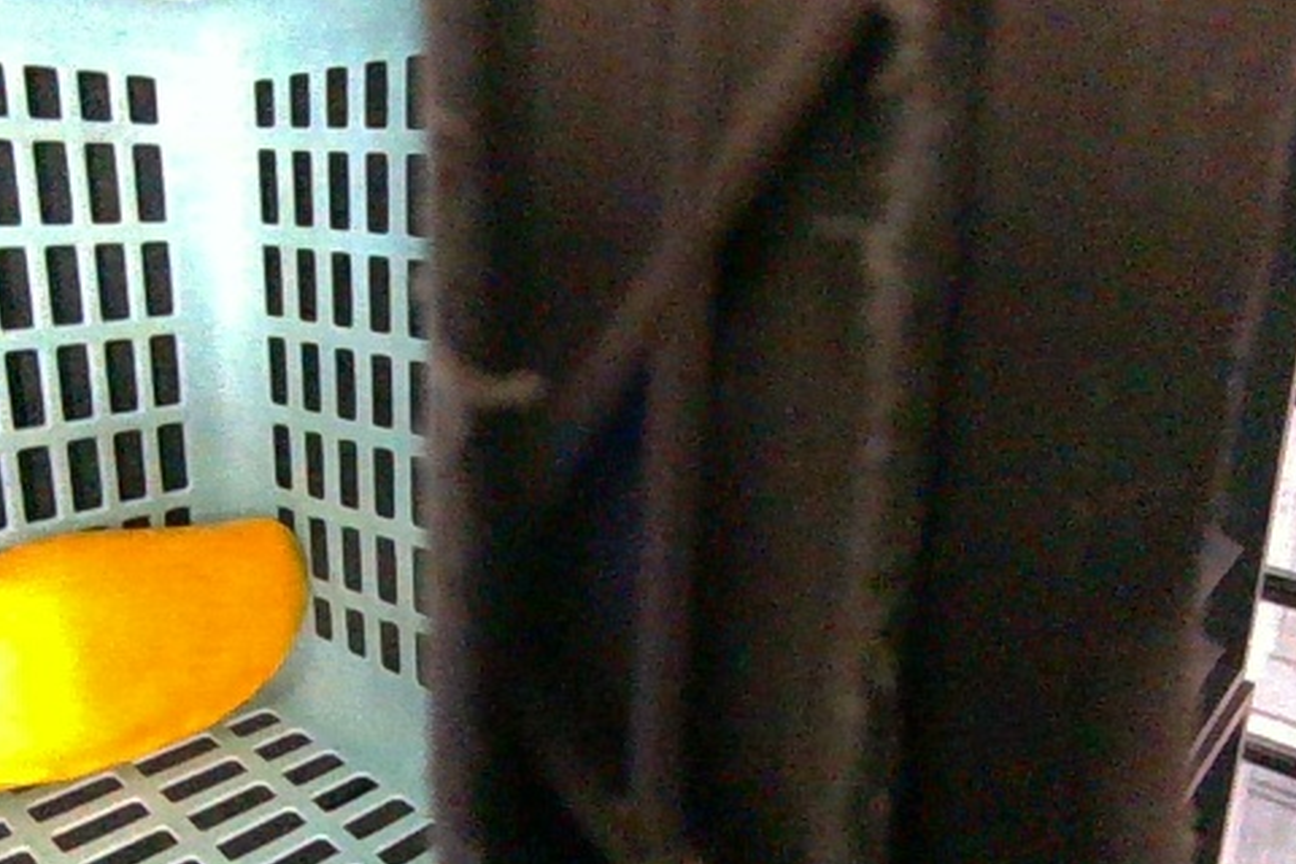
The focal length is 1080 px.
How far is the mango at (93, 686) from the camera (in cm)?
28.7
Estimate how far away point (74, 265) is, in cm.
28.7
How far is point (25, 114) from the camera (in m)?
0.27
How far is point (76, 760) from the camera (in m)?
0.28
